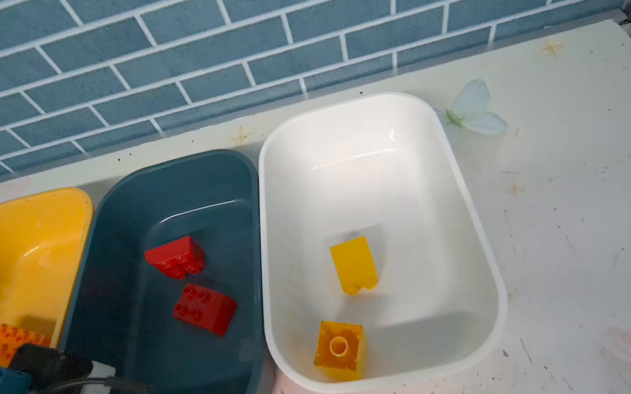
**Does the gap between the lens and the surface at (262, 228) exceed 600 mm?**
no

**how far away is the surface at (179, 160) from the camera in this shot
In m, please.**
Around 0.372 m.

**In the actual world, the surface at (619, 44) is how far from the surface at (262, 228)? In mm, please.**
Looks like 444 mm.

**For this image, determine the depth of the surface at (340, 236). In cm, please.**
The surface at (340, 236) sits about 35.5 cm away.

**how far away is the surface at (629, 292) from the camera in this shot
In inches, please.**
I'd say 10.9 in.

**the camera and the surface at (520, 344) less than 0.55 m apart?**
yes

